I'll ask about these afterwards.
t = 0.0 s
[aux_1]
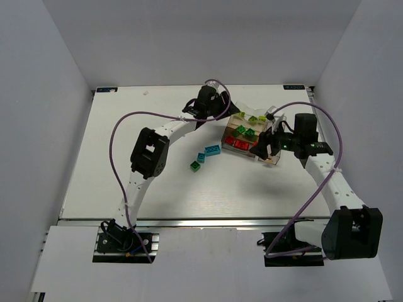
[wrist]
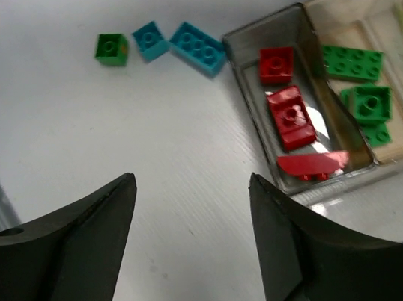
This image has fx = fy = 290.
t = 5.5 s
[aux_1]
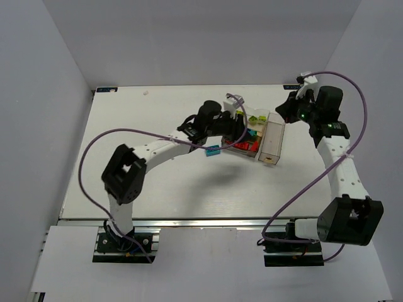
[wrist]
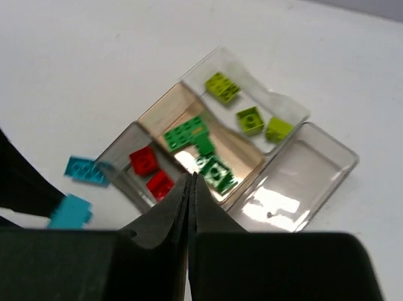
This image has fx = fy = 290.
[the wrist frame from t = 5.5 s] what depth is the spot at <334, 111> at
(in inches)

Estimated at 16.5 inches.

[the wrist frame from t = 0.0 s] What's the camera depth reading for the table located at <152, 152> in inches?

The table located at <152, 152> sits about 13.2 inches away.

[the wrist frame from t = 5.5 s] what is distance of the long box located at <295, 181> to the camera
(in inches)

15.7 inches.

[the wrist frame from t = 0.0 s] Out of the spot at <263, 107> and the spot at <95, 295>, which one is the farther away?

The spot at <263, 107> sits farther back.

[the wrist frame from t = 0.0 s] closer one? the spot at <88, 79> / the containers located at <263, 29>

Pretty sure it's the containers located at <263, 29>.

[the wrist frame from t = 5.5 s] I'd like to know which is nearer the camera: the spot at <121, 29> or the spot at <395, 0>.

That would be the spot at <395, 0>.

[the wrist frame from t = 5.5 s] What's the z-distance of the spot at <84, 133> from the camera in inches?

18.7 inches.

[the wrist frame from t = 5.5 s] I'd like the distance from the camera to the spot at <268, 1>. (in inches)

The depth is 19.7 inches.

